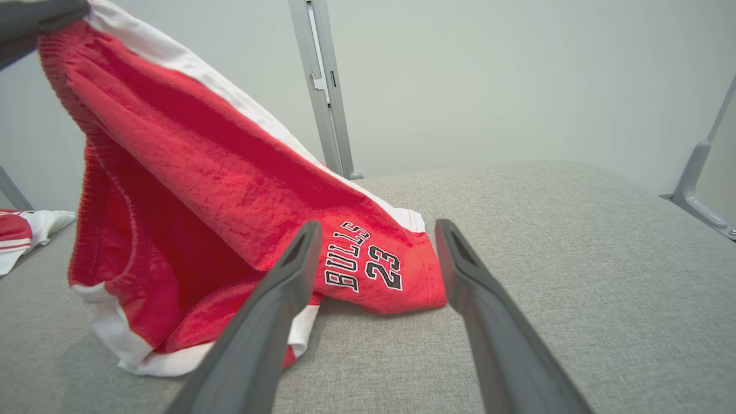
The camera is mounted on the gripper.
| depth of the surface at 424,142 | 65.9 centimetres. |
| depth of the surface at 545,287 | 22.6 centimetres. |
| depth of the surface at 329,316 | 22.5 centimetres. |
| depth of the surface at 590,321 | 19.8 centimetres. |
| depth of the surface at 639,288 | 21.4 centimetres. |
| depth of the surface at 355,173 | 68.9 centimetres. |
